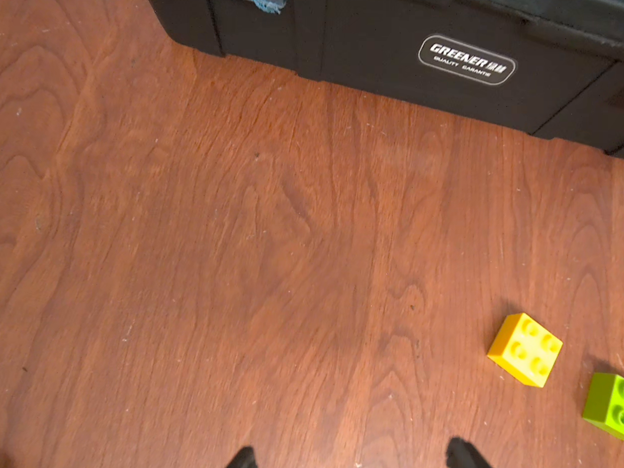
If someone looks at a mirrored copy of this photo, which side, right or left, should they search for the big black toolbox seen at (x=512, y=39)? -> left
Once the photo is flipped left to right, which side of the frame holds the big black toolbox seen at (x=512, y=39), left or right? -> left
